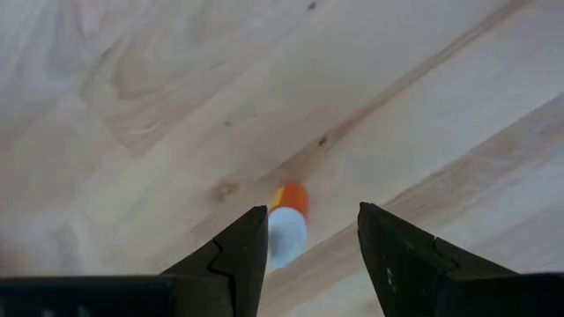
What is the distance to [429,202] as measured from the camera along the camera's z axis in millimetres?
138

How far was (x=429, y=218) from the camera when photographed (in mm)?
141

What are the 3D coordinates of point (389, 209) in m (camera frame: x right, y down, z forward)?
(0.052, 0.024, 0.141)

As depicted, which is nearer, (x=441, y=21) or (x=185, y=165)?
(x=441, y=21)

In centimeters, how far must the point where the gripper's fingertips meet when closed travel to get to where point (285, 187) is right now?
3.1

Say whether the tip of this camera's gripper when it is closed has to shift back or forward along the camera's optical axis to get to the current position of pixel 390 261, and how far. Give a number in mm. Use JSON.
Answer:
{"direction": "back", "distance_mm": 31}

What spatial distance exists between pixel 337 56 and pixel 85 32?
115mm

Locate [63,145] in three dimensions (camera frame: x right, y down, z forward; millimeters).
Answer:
(-113, -8, 144)

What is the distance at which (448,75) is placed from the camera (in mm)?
122

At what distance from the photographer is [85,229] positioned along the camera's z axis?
15.6 cm

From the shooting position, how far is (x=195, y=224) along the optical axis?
151mm

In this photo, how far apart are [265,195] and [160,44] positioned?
8.6 cm

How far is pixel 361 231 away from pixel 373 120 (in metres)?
0.054

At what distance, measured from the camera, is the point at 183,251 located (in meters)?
0.156

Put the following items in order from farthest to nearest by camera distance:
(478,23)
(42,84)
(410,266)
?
(42,84)
(478,23)
(410,266)

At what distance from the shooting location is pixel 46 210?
0.510ft

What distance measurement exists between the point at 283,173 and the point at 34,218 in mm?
142

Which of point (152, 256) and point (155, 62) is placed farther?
point (152, 256)

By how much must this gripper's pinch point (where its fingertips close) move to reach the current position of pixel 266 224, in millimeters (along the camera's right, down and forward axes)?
(-16, 2, -15)

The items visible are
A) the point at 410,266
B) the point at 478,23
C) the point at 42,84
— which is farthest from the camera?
the point at 42,84

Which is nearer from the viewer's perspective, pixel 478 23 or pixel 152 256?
pixel 478 23

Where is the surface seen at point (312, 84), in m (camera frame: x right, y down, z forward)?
(0.012, -0.034, 0.128)

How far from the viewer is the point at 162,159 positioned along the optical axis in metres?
0.143

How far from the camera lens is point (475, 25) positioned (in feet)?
0.381

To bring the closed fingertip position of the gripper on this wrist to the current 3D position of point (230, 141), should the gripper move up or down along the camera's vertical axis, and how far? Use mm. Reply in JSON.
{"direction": "up", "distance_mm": 29}

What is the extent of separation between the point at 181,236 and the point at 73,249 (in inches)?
2.59

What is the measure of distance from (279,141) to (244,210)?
0.041 meters
